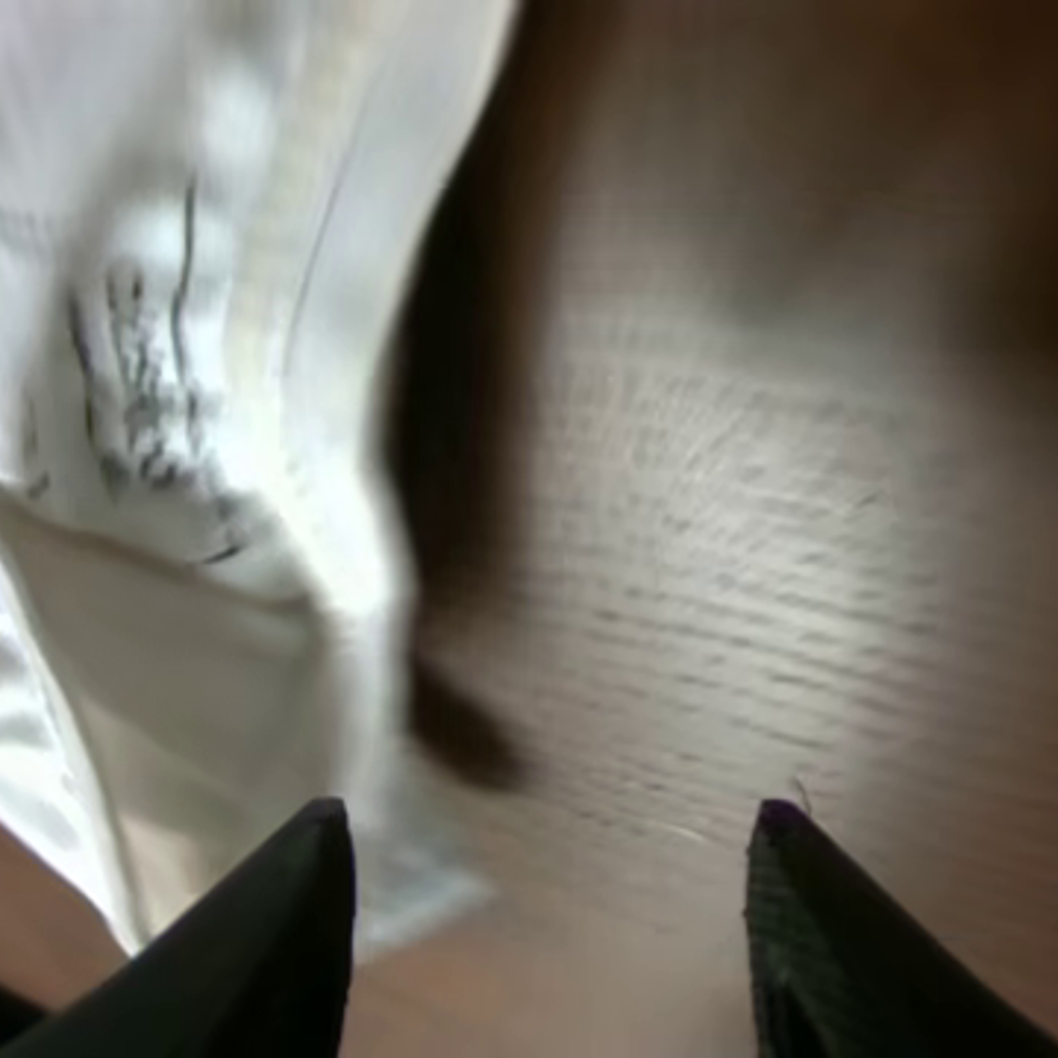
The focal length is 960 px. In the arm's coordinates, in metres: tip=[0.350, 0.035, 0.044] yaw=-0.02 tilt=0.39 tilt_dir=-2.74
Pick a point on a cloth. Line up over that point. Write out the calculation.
Cloth: at (22, 230)
Spot straight below the gripper: (696, 555)
Offset right in the picture ~ -0.109 m
Offset up in the picture ~ 0.038 m
Picture right, in the arm's axes = (cos(yaw), sin(yaw)) = (cos(-0.02), sin(-0.02)) = (1.000, -0.020)
Picture up, in the arm's axes = (-sin(yaw), cos(yaw)) = (0.020, 1.000)
Move = offset right * picture right + offset up * picture up = -0.109 * (1.000, -0.020) + 0.038 * (0.020, 1.000) = (-0.108, 0.040) m
Goal = tip + move = (0.350, 0.035) + (-0.108, 0.040) = (0.242, 0.075) m
Length of the move = sqrt((-0.108)**2 + 0.040**2) = 0.115 m
Lined up before moving (within 0.02 m)? 0.115 >= 0.02, so no
